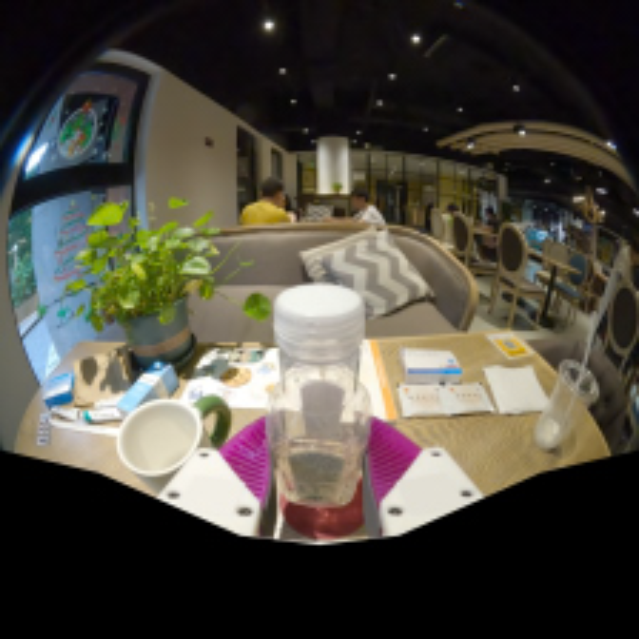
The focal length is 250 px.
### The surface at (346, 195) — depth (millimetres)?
Approximately 4056 millimetres.

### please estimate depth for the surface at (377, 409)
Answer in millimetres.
Approximately 243 millimetres.

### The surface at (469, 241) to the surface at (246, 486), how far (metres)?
Approximately 2.847 metres.

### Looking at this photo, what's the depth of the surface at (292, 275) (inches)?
Approximately 51.4 inches.

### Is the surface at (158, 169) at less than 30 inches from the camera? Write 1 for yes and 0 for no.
0

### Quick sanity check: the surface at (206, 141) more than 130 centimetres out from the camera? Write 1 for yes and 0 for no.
1

